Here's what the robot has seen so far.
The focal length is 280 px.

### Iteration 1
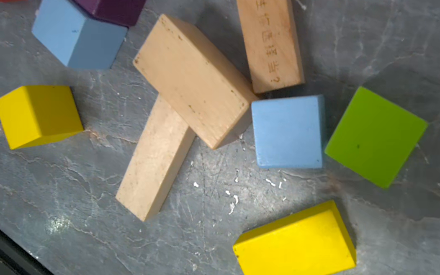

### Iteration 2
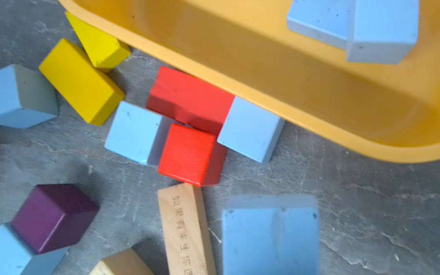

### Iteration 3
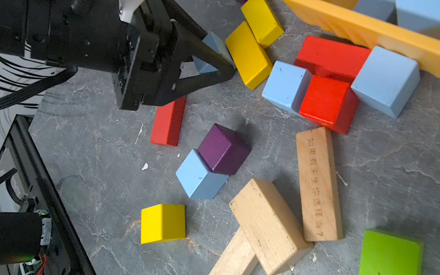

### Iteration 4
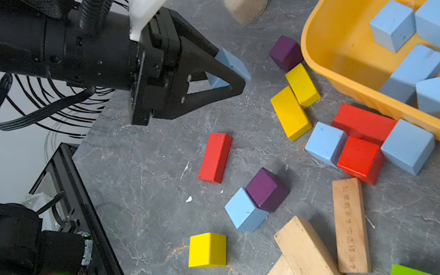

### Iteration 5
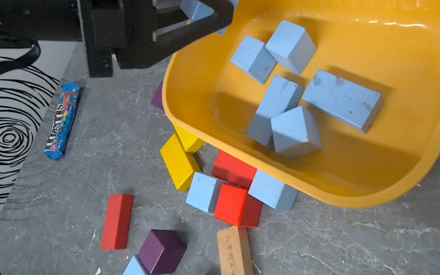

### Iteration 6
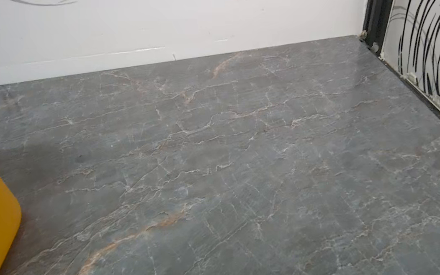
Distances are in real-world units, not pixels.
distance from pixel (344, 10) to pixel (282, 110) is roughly 25.1cm
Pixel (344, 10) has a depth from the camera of 44.6cm.
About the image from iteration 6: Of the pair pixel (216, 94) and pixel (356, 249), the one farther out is pixel (216, 94).
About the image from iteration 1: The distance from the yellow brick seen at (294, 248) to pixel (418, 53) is 10.8cm.
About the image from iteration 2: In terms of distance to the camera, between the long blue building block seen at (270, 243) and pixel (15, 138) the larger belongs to pixel (15, 138).
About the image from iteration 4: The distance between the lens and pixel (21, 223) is 41.3cm.
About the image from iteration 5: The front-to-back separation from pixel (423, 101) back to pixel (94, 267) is 20.9cm.
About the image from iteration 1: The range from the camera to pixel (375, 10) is 12.2cm.
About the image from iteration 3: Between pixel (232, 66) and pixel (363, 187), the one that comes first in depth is pixel (363, 187).
